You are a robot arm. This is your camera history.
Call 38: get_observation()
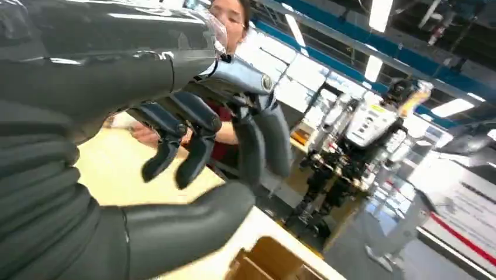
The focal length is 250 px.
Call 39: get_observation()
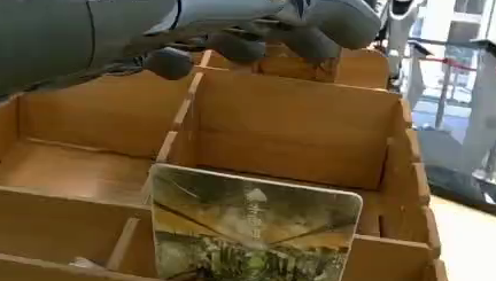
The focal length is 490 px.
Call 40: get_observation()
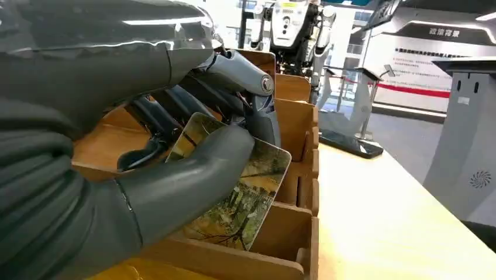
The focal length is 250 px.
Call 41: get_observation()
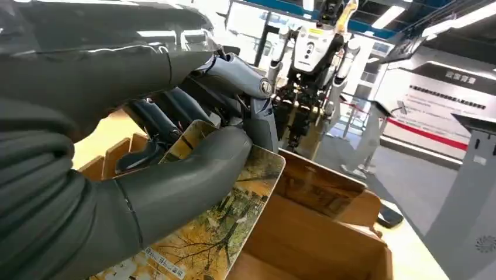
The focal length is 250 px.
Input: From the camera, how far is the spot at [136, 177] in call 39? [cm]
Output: 24.0 centimeters.
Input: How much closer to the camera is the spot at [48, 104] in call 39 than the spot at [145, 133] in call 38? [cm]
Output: 27.7 centimeters.
